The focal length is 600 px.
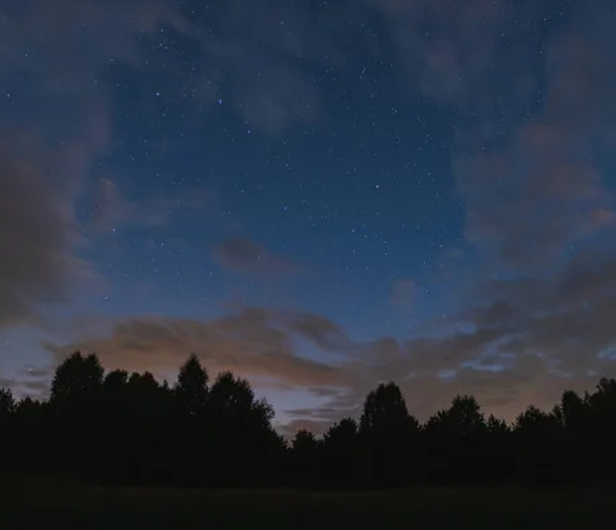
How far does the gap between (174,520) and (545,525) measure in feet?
48.4

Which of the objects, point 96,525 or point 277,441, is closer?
point 96,525

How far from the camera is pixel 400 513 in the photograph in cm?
2660

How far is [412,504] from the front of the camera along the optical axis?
3034 cm

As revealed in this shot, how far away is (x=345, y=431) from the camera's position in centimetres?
7242

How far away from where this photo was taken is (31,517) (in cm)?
2400

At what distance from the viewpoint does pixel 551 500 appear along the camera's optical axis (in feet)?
118

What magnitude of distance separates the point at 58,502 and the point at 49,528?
6.94 meters

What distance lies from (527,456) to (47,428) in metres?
55.0

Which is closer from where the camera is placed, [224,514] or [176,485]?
[224,514]

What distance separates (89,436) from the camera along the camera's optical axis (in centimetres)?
6874

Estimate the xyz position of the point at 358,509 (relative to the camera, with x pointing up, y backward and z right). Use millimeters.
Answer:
(-11295, -27352, 2325)

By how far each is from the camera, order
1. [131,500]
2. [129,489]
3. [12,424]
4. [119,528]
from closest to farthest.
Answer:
[119,528]
[131,500]
[129,489]
[12,424]

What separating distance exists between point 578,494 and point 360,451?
28684 mm

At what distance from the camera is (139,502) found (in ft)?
95.1

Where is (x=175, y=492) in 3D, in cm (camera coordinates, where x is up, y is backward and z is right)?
(-1397, -3657, -812)

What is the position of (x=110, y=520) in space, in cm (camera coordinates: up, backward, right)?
(-1024, -2387, -791)

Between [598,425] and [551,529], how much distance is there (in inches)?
2149

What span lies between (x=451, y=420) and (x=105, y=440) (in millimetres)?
42608

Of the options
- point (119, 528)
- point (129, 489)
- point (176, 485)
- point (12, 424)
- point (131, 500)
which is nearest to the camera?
point (119, 528)

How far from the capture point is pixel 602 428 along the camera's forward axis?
68.6m

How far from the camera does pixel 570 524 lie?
78.8 ft

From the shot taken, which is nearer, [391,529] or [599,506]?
[391,529]
